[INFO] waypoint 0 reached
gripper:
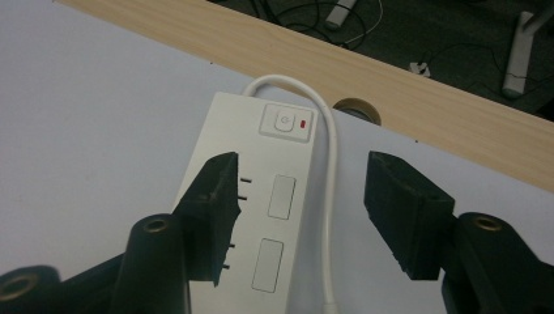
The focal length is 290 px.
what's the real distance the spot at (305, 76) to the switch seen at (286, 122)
0.105 m

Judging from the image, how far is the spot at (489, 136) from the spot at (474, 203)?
0.092 m

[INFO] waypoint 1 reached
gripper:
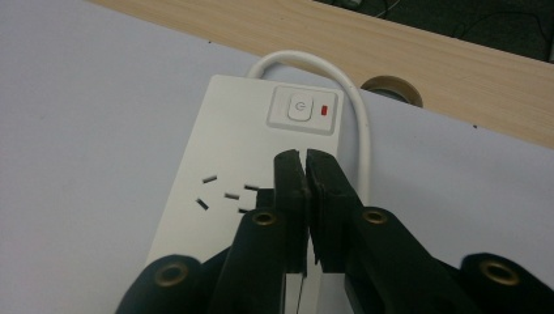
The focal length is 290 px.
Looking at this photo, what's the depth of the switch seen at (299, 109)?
0.164 m

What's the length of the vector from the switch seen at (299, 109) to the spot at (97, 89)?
0.159 m

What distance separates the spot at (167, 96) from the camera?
0.207 m

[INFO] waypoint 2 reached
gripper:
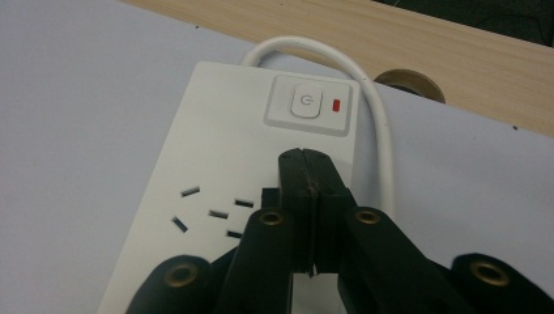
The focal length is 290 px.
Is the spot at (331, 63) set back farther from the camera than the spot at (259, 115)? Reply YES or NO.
YES

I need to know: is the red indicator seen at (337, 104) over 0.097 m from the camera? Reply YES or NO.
YES

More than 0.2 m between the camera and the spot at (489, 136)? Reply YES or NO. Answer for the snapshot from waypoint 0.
YES

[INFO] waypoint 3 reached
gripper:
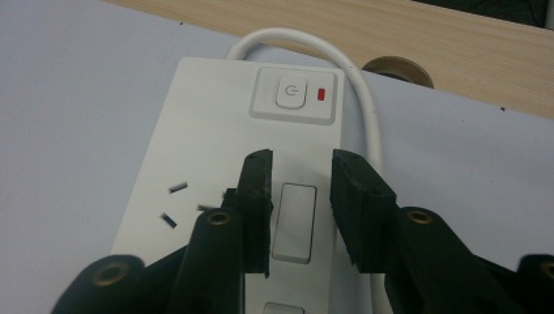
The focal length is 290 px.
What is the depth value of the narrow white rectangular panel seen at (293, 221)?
0.109 m

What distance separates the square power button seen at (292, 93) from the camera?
0.130 m

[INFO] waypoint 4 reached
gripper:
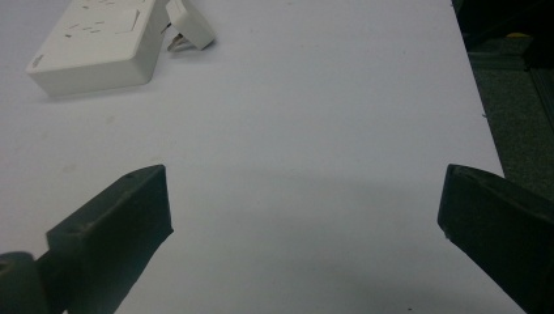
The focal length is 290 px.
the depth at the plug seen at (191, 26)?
0.219 m

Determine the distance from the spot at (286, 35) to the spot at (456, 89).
0.134 m

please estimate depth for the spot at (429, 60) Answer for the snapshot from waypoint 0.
1.152 m

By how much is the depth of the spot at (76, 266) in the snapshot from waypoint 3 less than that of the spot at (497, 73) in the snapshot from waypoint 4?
0.889 m

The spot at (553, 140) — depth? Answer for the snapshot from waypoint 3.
0.141 m

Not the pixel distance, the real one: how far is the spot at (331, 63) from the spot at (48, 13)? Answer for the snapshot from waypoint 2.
0.206 m

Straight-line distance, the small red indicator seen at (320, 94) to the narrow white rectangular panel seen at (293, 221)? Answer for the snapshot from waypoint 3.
0.058 m

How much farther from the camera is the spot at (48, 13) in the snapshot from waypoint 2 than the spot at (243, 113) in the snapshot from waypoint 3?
0.074 m

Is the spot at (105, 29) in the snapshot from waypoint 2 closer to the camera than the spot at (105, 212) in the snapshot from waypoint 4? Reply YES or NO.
NO

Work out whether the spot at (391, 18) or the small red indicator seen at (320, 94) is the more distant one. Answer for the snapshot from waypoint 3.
The spot at (391, 18)

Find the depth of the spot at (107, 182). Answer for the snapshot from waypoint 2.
0.148 m

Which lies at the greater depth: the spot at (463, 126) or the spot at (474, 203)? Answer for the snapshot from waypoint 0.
The spot at (463, 126)

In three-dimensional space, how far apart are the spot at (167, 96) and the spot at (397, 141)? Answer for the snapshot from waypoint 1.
0.163 m

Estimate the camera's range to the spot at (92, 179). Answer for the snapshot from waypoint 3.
0.148 m

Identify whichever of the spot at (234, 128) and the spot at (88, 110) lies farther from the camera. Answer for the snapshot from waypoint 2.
The spot at (88, 110)

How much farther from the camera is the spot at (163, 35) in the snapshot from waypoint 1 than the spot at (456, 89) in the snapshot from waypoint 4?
0.050 m

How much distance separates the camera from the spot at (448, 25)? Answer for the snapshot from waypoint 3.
0.207 m

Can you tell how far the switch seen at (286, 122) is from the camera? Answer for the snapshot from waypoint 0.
0.214 m

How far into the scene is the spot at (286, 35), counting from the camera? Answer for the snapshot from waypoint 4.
0.238 m

